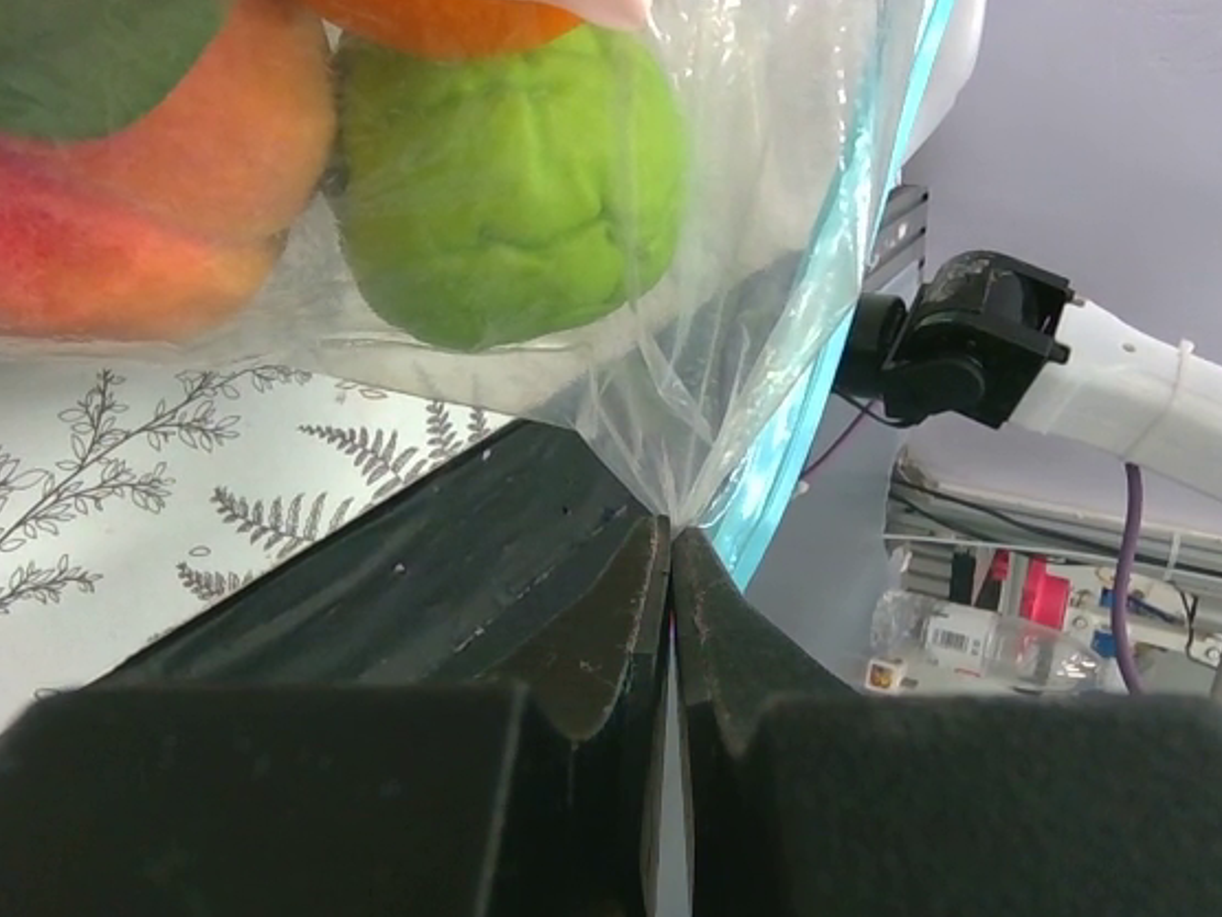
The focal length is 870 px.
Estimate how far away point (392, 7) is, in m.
0.097
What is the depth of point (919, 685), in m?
0.823
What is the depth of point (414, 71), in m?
0.111
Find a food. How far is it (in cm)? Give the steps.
Pixel: (510, 205)
Edges: (338, 200), (685, 179)
Apparent size = sqrt((685 - 338)^2 + (200 - 179)^2) = 348 px
Real size: about 5.4 cm
Depth = focal length * real size / apparent size = 870 * 5.4 / 348 = 13.5 cm
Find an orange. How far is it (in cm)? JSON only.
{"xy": [427, 23], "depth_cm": 10.0}
